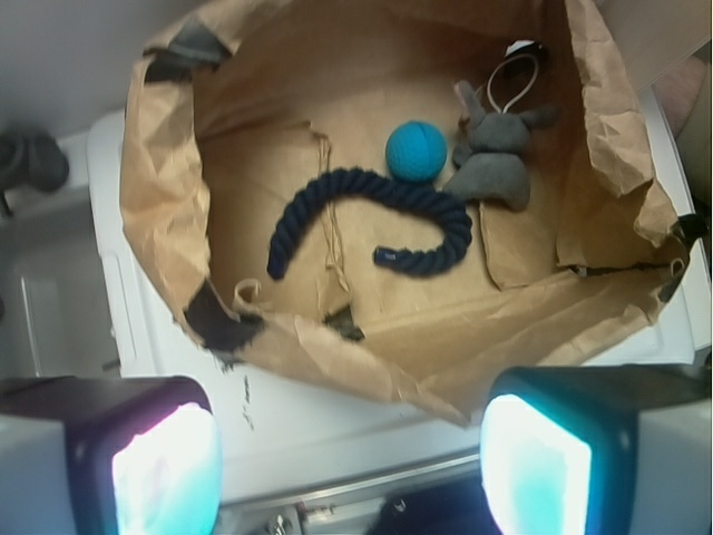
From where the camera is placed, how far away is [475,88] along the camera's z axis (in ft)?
0.849

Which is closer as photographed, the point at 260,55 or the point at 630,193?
the point at 630,193

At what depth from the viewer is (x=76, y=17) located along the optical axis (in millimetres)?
185

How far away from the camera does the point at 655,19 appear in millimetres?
207

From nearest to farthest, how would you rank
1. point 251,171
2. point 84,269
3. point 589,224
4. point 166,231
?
point 166,231 → point 589,224 → point 251,171 → point 84,269

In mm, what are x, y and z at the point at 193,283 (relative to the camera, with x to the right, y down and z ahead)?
(-56, 4, 141)

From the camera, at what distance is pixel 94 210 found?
0.870 feet

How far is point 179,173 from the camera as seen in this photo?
161 mm

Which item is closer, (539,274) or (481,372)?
(481,372)

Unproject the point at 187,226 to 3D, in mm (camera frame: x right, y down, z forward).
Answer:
(-65, -20, 157)

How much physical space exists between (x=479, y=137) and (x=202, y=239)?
0.587 feet

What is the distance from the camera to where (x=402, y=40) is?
24.1 cm

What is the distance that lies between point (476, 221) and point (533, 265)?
0.163 ft

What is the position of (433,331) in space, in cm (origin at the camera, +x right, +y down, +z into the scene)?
(6.3, 3.9, 24.5)

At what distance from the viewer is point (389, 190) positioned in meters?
0.249

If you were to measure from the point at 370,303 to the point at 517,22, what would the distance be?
20.3 centimetres

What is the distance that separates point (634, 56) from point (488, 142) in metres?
0.144

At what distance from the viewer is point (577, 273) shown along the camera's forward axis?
23.5 cm

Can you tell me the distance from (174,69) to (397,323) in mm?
194

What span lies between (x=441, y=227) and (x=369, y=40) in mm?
135

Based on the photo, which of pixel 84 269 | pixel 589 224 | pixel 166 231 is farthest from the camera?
pixel 84 269

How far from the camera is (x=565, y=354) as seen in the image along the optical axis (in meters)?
0.131
